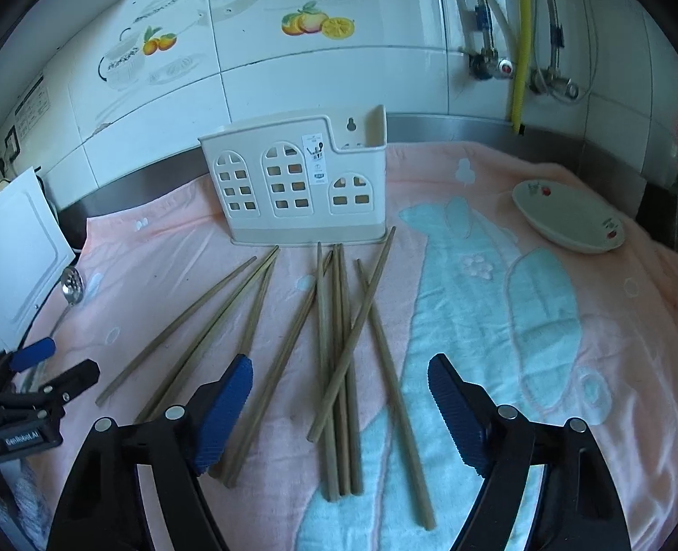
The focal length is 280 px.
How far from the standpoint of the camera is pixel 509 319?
201 millimetres

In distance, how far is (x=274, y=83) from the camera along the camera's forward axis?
31.7 centimetres

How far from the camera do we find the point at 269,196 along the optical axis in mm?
275

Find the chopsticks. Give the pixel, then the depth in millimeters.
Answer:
(341, 362), 182 millimeters

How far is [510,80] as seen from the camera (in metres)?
0.293

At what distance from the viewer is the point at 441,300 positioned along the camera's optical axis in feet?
0.746

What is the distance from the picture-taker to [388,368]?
0.182 metres

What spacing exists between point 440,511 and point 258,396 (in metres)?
0.144

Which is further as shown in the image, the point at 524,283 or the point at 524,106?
the point at 524,106

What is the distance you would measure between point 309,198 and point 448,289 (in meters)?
0.161

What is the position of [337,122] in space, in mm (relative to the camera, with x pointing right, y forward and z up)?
(-1, 267, 167)

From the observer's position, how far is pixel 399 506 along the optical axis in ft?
0.368

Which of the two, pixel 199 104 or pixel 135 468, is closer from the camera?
pixel 135 468

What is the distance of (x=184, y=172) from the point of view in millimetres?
368

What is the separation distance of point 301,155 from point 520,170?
0.343 metres

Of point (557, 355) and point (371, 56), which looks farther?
point (371, 56)

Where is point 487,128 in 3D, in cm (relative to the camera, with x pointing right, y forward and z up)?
(22.9, 33.6, 23.0)

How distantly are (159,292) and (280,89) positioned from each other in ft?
1.047
